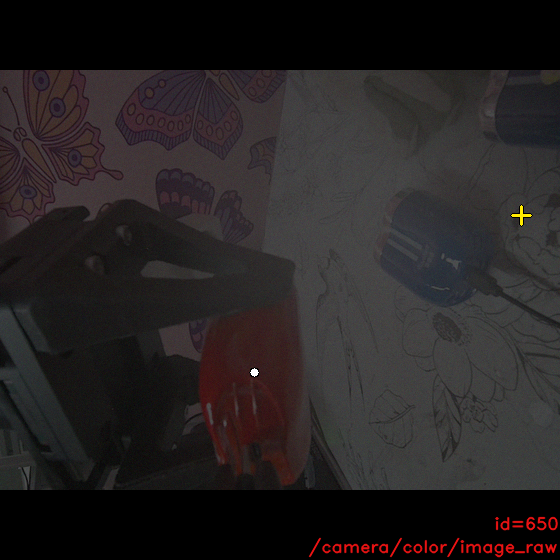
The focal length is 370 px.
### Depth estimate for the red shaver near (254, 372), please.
10.5 centimeters

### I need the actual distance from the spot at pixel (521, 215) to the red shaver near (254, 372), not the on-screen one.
18.0 centimeters

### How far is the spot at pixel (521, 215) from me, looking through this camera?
21.2 centimeters

